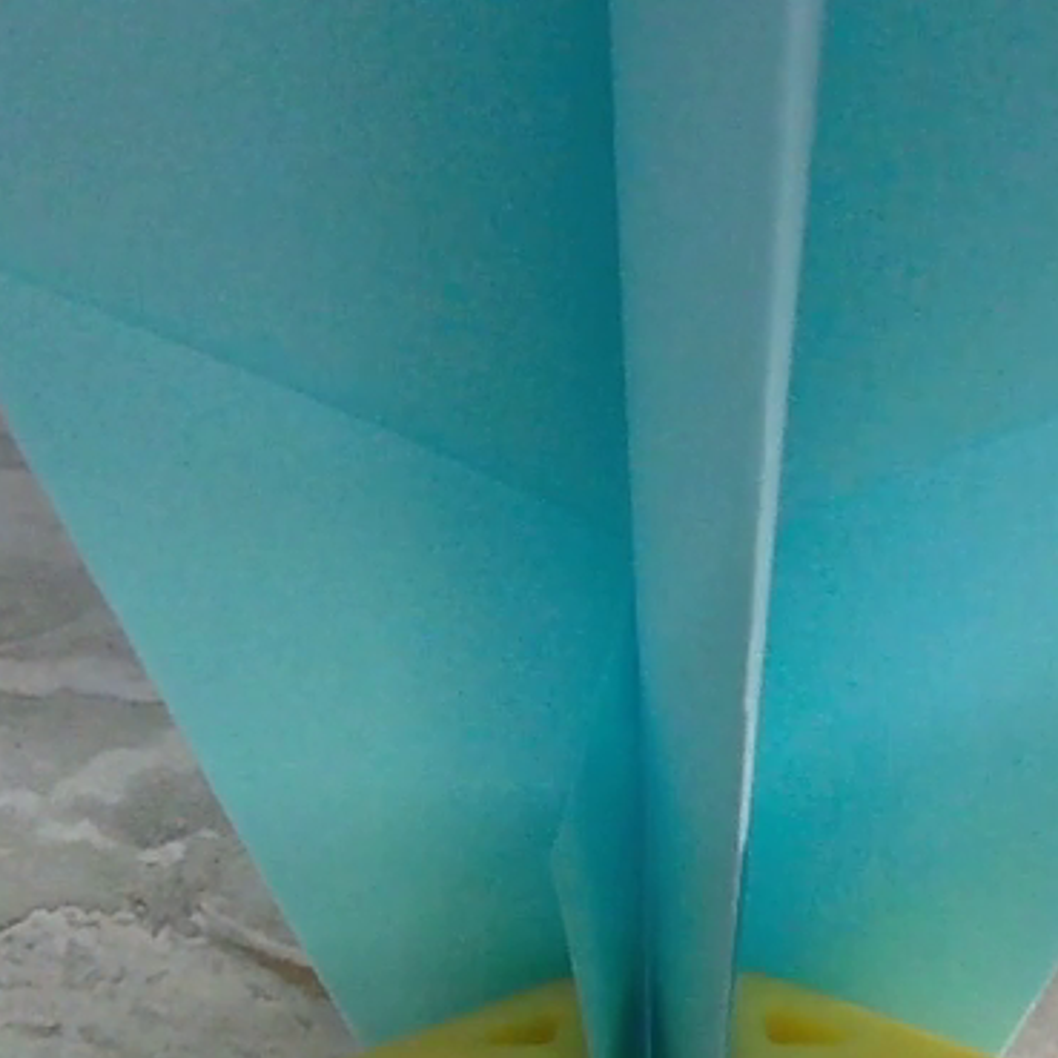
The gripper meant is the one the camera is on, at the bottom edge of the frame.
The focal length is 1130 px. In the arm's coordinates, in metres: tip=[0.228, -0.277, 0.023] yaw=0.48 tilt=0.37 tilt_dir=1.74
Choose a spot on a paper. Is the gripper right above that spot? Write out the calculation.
Paper: at (956, 259)
Going straight down, the gripper lands at: (657, 1035)
Gap right in the picture ≈ 0.012 m
Gap up in the picture ≈ 0.056 m
Picture right, in the arm's axes = (cos(yaw), sin(yaw)) = (cos(0.48), sin(0.48)) = (0.887, 0.462)
Picture up, in the arm's axes = (-sin(yaw), cos(yaw)) = (-0.462, 0.887)
Move = gap right · picture right + gap up · picture up = 0.012 · (0.887, 0.462) + 0.056 · (-0.462, 0.887) = (-0.015, 0.055) m
Target = tip + move = (0.228, -0.277) + (-0.015, 0.055) = (0.213, -0.222) m
Length of the move = √((-0.015)² + 0.055²) = 0.057 m
Lined up (within 0.02 m)? 0.057 ≥ 0.02, so no
